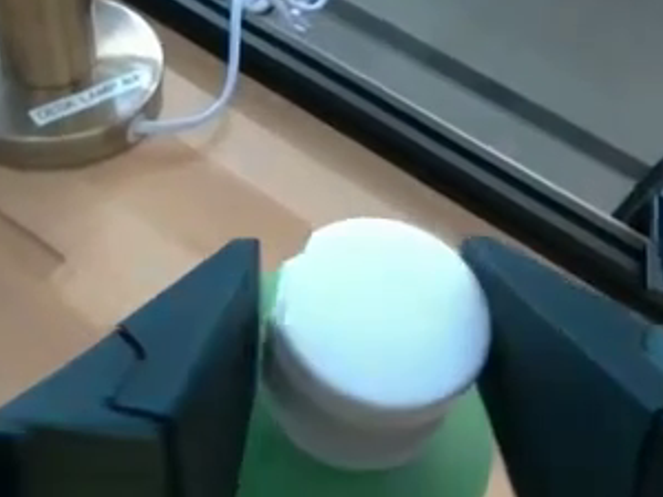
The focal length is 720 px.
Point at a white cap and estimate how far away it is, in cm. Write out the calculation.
Pixel: (379, 321)
Edge pixels: (290, 436), (443, 241)
Span in pixels = √((443 - 290)² + (436 - 241)²) = 248 px
Physical span ≈ 3.2 cm
Distance = focal length · physical span / span in pixels = 720 · 3.2 / 248 = 9.3 cm
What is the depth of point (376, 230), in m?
0.096
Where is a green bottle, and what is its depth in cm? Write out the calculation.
Pixel: (367, 456)
Edge pixels: (259, 386), (471, 386)
Span in pixels = 471 - 259 = 212 px
Physical span ≈ 2.7 cm
Distance = focal length · physical span / span in pixels = 720 · 2.7 / 212 = 9.2 cm
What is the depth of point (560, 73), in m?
1.781
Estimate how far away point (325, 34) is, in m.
1.746
